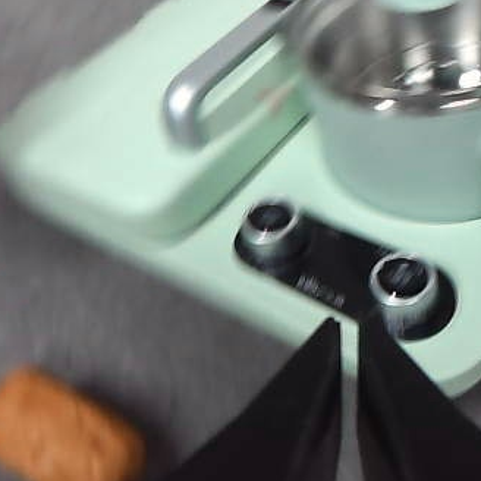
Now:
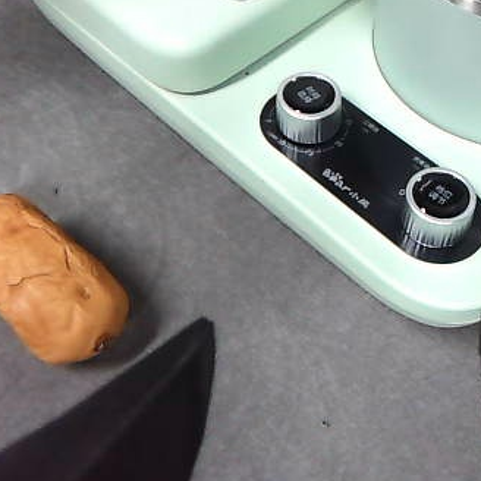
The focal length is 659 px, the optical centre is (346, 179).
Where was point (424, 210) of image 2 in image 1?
[393, 294]
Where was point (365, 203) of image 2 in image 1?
[340, 301]
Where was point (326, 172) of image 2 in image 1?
[300, 283]
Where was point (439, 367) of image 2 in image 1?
hidden
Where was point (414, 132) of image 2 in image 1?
[372, 227]
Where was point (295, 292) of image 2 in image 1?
hidden
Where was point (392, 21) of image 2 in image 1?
[330, 134]
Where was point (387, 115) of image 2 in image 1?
[345, 216]
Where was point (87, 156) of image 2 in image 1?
[92, 320]
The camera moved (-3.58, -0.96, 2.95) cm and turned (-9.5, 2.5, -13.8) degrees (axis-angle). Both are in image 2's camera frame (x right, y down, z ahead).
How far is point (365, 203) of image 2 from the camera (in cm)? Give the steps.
In image 1: (340, 301)
Lens distortion: small
Corrected for the turn = (340, 301) rotated by (9.5, -2.5, 13.8) degrees = (296, 183)
Disparity in x = 296 - 365 = -69 px
Pixels from centre = 296 - 346 = -50 px
Depth = (focal length · move right - pixels from centre · move ahead) / disparity = (659 · (-3.58) - (-50) · 2.95) / (-69) = (-2359.22 - (-147.5)) / (-69) = -2211.72 / (-69) = 32.1 cm
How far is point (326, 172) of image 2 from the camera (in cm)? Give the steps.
In image 1: (300, 283)
Lens distortion: small
Corrected for the turn = (300, 283) rotated by (9.5, -2.5, 13.8) degrees = (262, 157)
Disparity in x = 262 - 326 = -64 px
Pixels from centre = 262 - 346 = -84 px
Depth = (focal length · move right - pixels from centre · move ahead) / disparity = (659 · (-3.58) - (-84) · 2.95) / (-64) = (-2359.22 - (-247.8)) / (-64) = -2111.42 / (-64) = 33.0 cm
